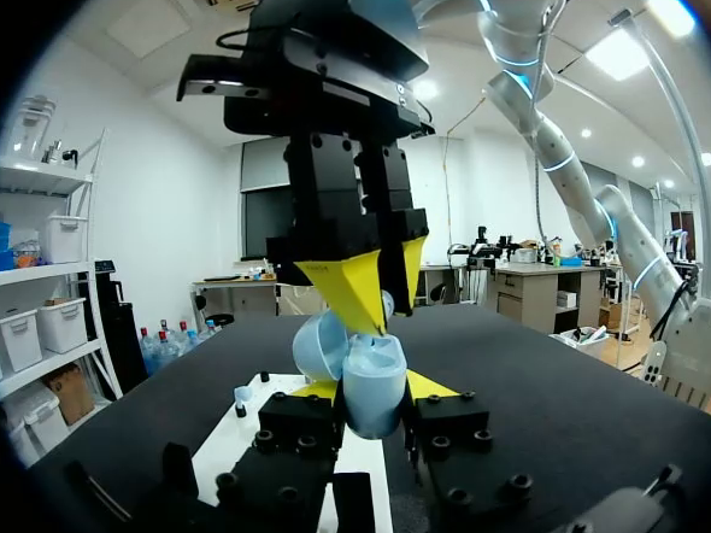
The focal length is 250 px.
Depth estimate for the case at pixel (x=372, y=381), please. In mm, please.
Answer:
82 mm.
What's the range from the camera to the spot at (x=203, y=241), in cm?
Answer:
253.7 cm.
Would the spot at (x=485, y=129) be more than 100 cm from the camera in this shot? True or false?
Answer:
True.
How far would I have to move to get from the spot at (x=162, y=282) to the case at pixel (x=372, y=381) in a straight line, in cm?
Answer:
249.3 cm.
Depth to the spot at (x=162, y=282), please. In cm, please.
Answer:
182.4 cm.
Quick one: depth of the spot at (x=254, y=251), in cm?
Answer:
312.2 cm.
